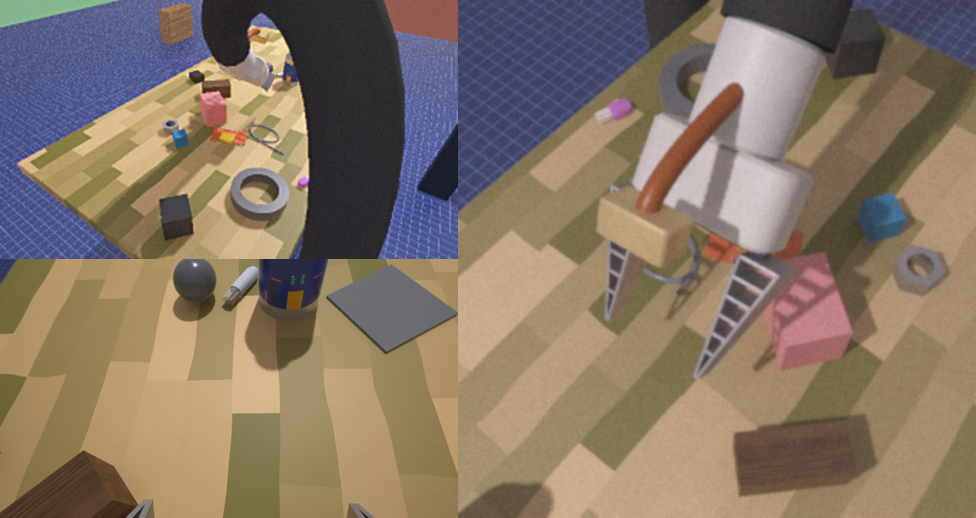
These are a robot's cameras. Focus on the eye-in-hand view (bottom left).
The nearer to the camera, of the point at (407, 435) and the plug seen at (241, 285), is the point at (407, 435).
The nearer to the camera, of the point at (249, 304) and the point at (139, 426), is the point at (139, 426).
The nearer to the camera, of the tile seen at (390, 307) and the point at (237, 271), is the tile seen at (390, 307).
